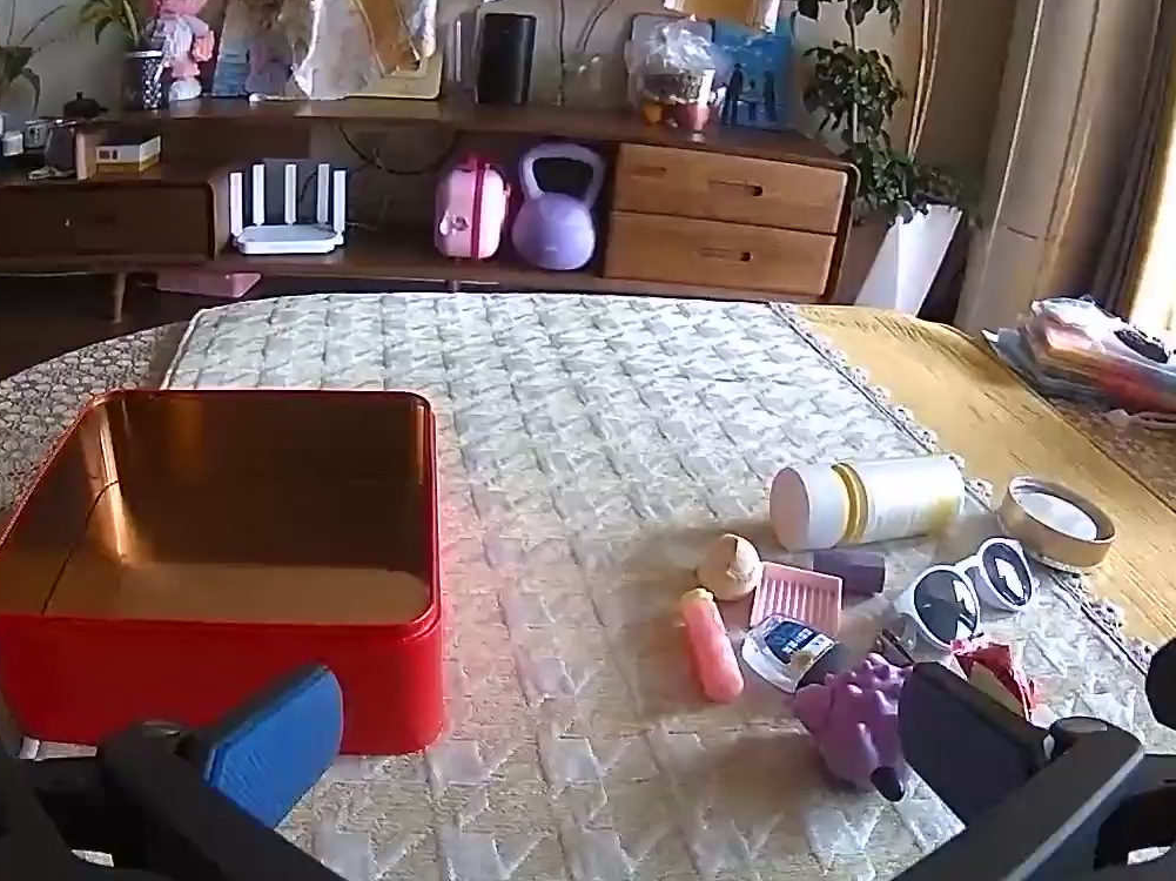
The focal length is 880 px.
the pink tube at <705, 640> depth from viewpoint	37.4 cm.
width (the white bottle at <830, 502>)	4.2 cm.
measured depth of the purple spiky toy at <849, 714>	31.0 cm.
